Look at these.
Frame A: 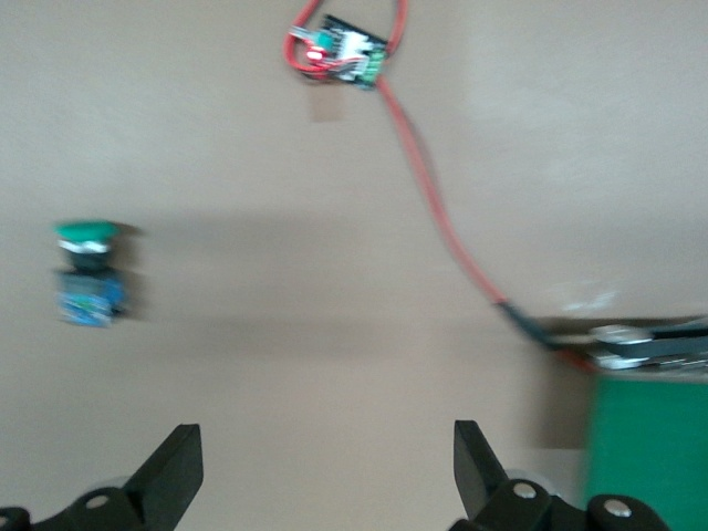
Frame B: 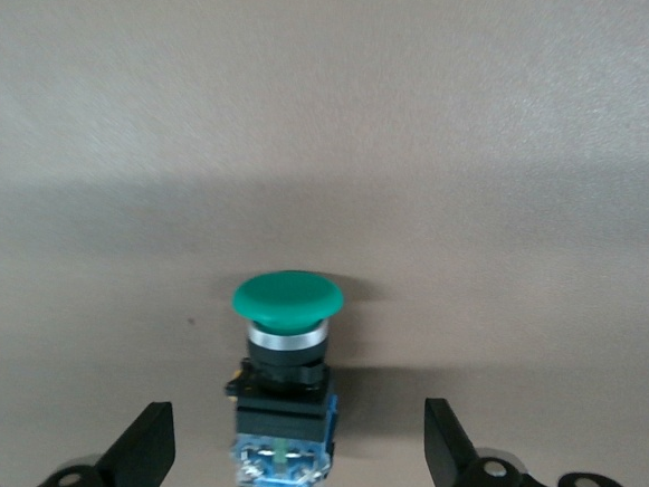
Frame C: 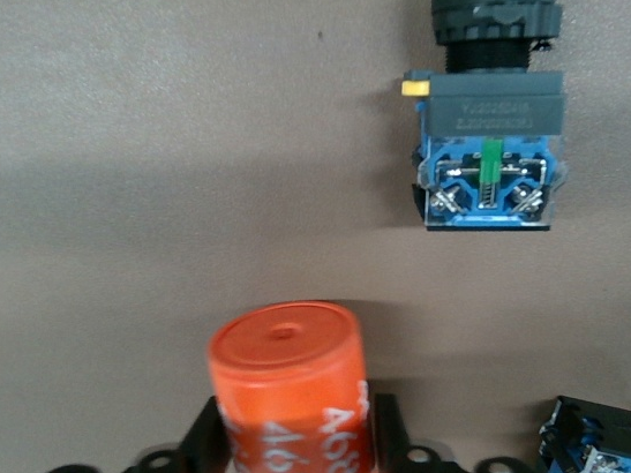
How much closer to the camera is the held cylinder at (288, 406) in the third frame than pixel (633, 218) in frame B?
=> 34 mm
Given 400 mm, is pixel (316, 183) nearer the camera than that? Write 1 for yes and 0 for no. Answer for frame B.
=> 1
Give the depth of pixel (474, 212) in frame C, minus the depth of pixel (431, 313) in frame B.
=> -48 mm
